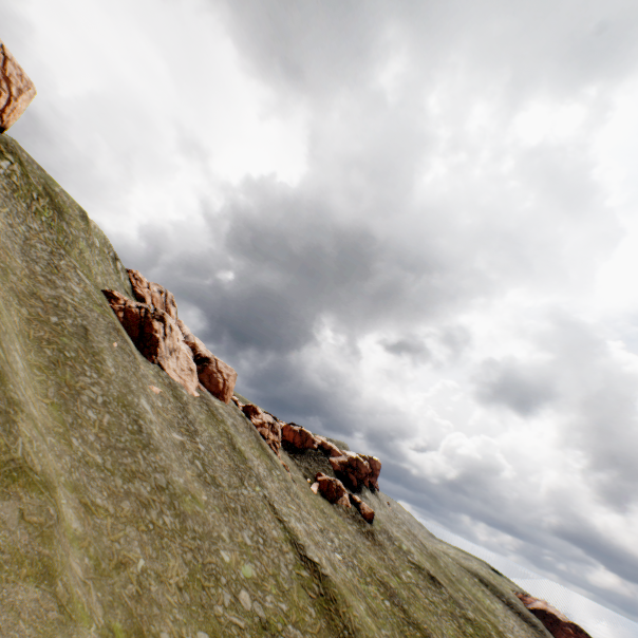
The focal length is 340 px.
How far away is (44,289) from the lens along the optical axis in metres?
31.3

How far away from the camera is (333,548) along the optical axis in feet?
150

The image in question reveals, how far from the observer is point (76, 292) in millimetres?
36496

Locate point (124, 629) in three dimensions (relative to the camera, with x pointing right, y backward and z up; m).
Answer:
(-8.96, -15.26, -14.24)

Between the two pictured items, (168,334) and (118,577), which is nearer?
(118,577)

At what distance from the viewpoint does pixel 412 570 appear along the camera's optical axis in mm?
58536

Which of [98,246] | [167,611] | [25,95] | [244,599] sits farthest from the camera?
[98,246]

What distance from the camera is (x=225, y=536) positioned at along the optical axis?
28132 millimetres

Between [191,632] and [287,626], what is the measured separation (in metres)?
10.2

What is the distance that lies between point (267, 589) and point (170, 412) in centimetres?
1967

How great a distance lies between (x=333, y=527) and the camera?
172 feet

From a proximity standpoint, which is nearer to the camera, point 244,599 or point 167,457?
point 244,599

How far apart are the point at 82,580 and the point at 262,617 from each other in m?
15.6

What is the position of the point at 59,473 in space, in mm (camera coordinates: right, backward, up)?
(-13560, -17410, -8094)

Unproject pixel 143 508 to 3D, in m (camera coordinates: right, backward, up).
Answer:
(-11.77, -22.30, -12.68)

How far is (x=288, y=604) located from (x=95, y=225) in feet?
201

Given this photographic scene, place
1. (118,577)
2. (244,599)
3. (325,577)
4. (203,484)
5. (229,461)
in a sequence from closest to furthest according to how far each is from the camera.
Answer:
1. (118,577)
2. (244,599)
3. (203,484)
4. (325,577)
5. (229,461)

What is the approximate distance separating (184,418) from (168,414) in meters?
2.52

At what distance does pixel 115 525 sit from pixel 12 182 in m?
40.6

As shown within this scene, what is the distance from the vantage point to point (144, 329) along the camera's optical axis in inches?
1760

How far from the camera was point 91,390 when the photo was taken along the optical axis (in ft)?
86.0

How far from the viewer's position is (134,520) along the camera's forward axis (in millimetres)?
21024

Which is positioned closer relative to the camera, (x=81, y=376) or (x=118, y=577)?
(x=118, y=577)
